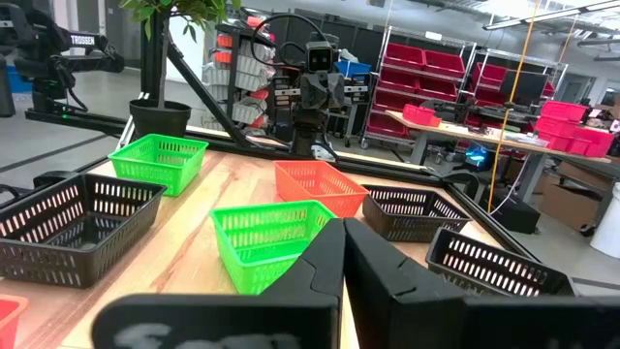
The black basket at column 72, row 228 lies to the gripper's left.
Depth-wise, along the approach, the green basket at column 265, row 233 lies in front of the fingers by two hundred fifty-five millimetres.
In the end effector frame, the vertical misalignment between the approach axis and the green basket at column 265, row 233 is one hundred fifty-three millimetres down.
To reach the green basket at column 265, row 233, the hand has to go left.
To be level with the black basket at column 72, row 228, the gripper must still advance two hundred twenty-nine millimetres.
